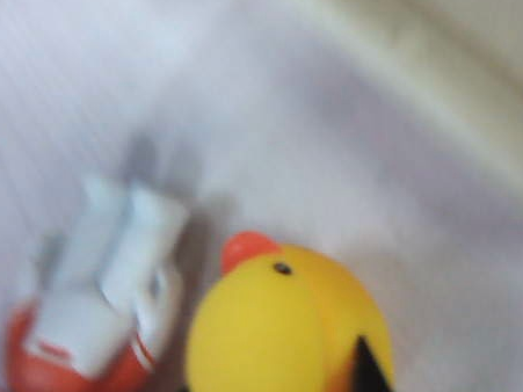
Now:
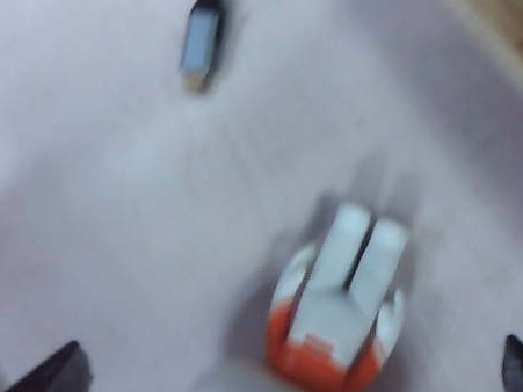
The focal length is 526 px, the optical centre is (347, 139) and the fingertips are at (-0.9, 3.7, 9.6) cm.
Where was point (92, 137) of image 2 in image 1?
out of view
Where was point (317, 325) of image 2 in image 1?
[54, 327]
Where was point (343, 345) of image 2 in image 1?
[86, 347]
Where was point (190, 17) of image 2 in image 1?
out of view
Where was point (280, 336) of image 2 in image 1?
[18, 344]
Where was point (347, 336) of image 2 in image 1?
[91, 337]
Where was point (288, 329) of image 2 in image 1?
[27, 335]
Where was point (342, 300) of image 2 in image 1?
[89, 295]
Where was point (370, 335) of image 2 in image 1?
[132, 330]
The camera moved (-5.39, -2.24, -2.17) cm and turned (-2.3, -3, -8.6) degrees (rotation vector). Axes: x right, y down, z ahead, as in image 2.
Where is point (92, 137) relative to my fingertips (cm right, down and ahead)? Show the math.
Same point in image 1: out of view, so can't triangulate
Depth ≈ 18.2 cm
Right of the camera = (x − centre x) × depth / focal length = (92 − 347) × 18.2 / 526 = -8.8 cm
Down from the camera = (y − centre y) × depth / focal length = (137 − 139) × 18.2 / 526 = -0.1 cm
From the fingertips = (right, down, depth) − fingertips = (-8.8, -0.1, 18.2) − (-0.9, 3.7, 9.6) = (-7.9, -3.8, 8.6) cm
If I closed now, would that point be between the fingertips? no
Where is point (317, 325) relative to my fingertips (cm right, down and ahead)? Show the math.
Same point in image 1: (54, 327)
Lens distortion: small
Corrected for the turn = (54, 327) rotated by (2.3, 3, 8.6) degrees = (70, 257)
Shift in x = 70 − 317 = -247 px
Pixels from centre = 70 − 347 = -277 px
Depth = (focal length × move right − pixels from centre × move ahead) / shift = (526 × (-5.39) − (-277) × (-2.17)) / (-247) = (-2835.14 − 601.09) / (-247) = -3436.23 / (-247) = 13.9 cm
Right of the camera = (x − centre x) × depth / focal length = (317 − 347) × 13.9 / 526 = -0.8 cm
Down from the camera = (y − centre y) × depth / focal length = (325 − 139) × 13.9 / 526 = 4.9 cm
From the fingertips = (right, down, depth) − fingertips = (-0.8, 4.9, 13.9) − (-0.9, 3.7, 9.6) = (0.1, 1.2, 4.3) cm
If I closed now, would that point be between the fingertips? no
